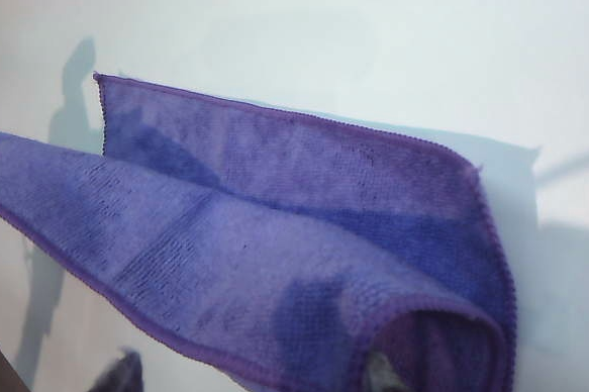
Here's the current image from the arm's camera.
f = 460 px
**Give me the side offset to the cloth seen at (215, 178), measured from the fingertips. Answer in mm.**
left 40

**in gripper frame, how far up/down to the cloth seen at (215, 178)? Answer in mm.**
down 51

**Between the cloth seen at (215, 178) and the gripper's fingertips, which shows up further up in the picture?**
the cloth seen at (215, 178)

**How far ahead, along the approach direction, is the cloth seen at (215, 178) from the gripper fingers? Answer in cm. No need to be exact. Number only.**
15

